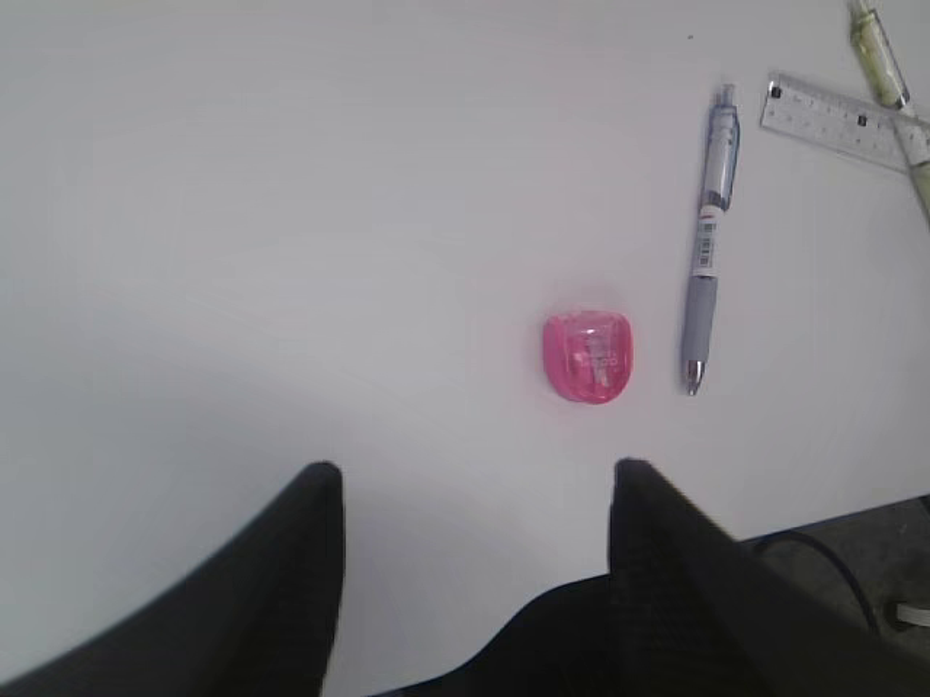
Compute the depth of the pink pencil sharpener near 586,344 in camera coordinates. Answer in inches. 12.1
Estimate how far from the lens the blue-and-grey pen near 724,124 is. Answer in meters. 0.341
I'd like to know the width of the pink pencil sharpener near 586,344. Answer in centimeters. 3.8
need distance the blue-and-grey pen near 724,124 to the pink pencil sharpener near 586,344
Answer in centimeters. 13.0
